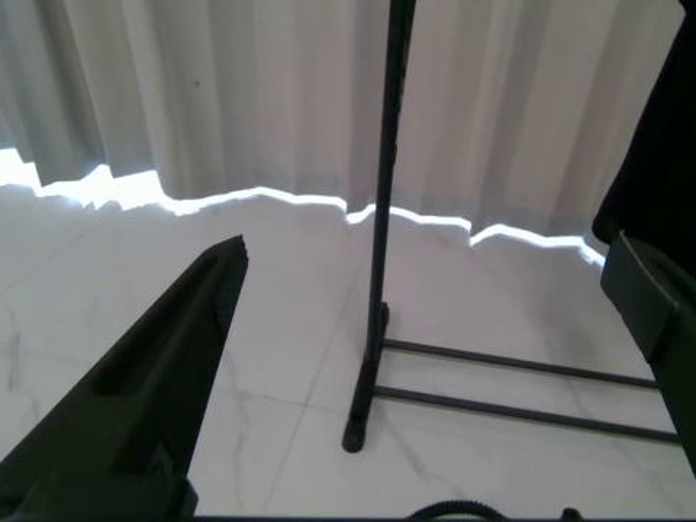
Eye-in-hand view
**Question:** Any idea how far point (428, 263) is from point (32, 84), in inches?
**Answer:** approximately 47.4 in

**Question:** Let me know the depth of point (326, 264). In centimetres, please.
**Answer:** approximately 132.9 cm

